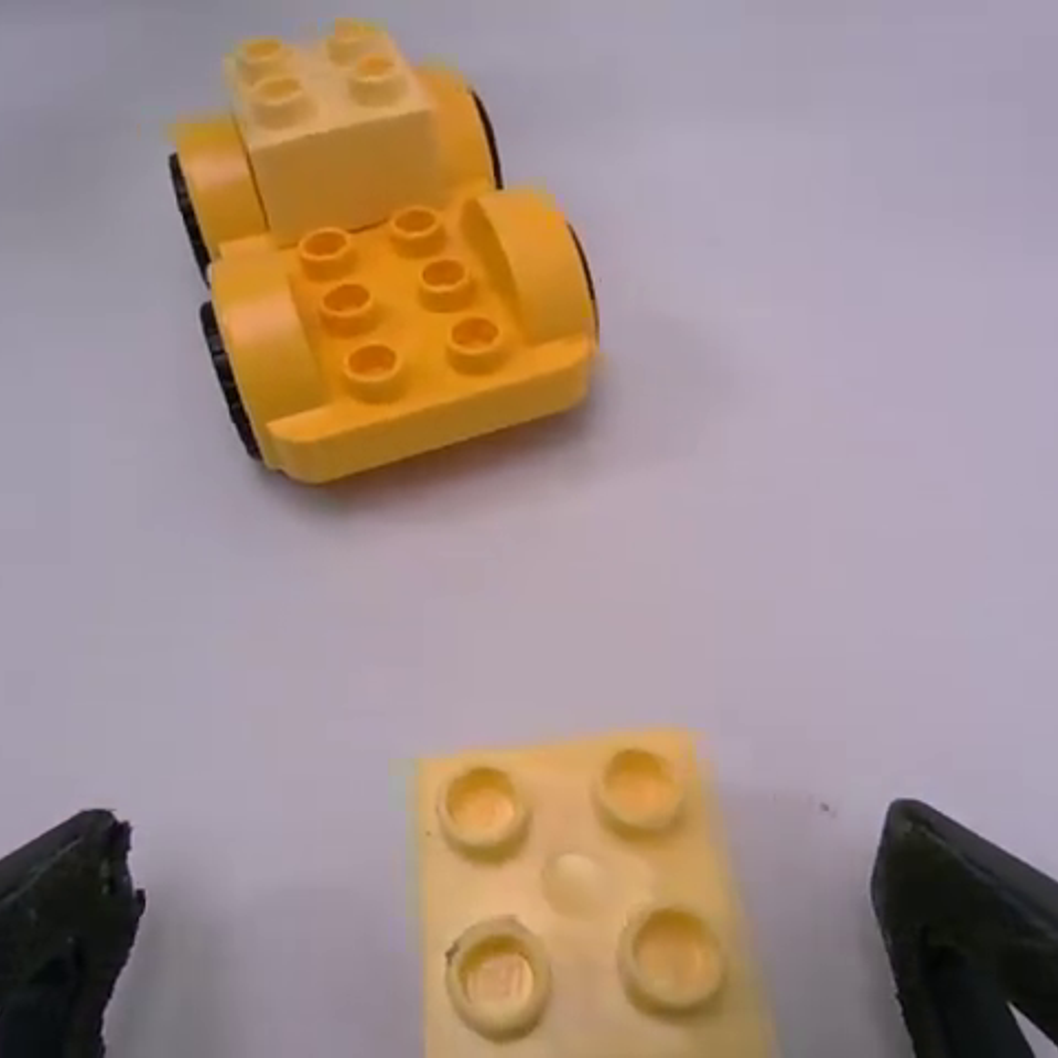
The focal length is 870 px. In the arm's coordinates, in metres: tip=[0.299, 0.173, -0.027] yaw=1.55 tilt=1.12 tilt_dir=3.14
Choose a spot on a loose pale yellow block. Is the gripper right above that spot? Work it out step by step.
Loose pale yellow block: pixel (576, 884)
Going straight down, the gripper lands at: (502, 856)
Gap right in the picture ~ 0.007 m
Gap up in the picture ~ -0.005 m
Picture right, in the arm's axes = (cos(yaw), sin(yaw)) = (cos(1.55), sin(1.55)) = (0.021, 1.000)
Picture up, in the arm's axes = (-sin(yaw), cos(yaw)) = (-1.000, 0.021)
Move = gap right * picture right + gap up * picture up = 0.007 * (0.021, 1.000) + (-0.005) * (-1.000, 0.021) = (0.005, 0.007) m
New position = tip + move = (0.299, 0.173) + (0.005, 0.007) = (0.304, 0.180) m
Distance to move = sqrt(0.005**2 + 0.007**2) = 0.009 m
Lined up (within 0.02 m)? 0.009 < 0.02, so yes
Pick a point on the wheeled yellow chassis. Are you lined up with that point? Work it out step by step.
Wheeled yellow chassis: pixel (408, 305)
Going straight down, the gripper lands at: (502, 856)
Gap right in the picture ~ -0.015 m
Gap up in the picture ~ 0.087 m
Picture right, in the arm's axes = (cos(yaw), sin(yaw)) = (cos(1.55), sin(1.55)) = (0.021, 1.000)
Picture up, in the arm's axes = (-sin(yaw), cos(yaw)) = (-1.000, 0.021)
Move = gap right * picture right + gap up * picture up = -0.015 * (0.021, 1.000) + 0.087 * (-1.000, 0.021) = (-0.087, -0.013) m
New position = tip + move = (0.299, 0.173) + (-0.087, -0.013) = (0.212, 0.160) m
Distance to move = sqrt((-0.087)**2 + (-0.013)**2) = 0.088 m
Lined up (within 0.02 m)? 0.088 >= 0.02, so no
